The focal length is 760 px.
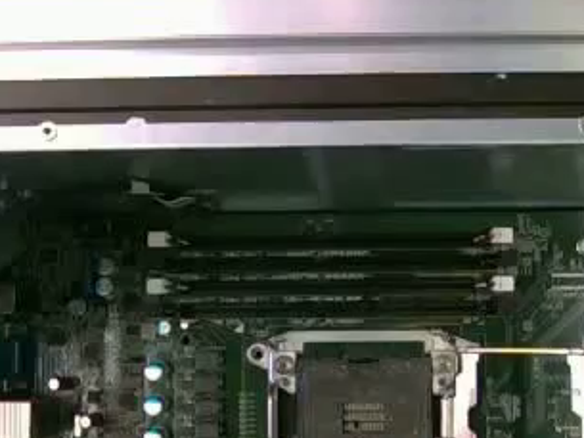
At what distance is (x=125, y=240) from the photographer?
1.152 ft

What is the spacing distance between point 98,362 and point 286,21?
0.18 meters

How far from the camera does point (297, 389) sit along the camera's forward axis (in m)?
0.33

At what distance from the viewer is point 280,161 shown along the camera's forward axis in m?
0.27

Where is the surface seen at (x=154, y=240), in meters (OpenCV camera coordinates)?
(-0.059, 0.010, 0.333)

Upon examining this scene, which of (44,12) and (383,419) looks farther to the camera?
(44,12)

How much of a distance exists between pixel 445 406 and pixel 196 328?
115 mm

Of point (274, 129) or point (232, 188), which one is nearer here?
point (274, 129)

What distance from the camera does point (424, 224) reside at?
13.26 inches

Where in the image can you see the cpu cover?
(573, 425)

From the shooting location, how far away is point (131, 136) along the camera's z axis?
0.20 meters

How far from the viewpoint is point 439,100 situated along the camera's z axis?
194 mm

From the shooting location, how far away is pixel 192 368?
0.34 m

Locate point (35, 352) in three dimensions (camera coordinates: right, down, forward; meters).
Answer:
(-0.115, 0.060, 0.344)

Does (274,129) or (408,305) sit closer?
(274,129)

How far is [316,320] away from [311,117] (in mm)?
156

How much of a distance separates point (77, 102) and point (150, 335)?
16.0 cm

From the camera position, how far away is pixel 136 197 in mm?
322
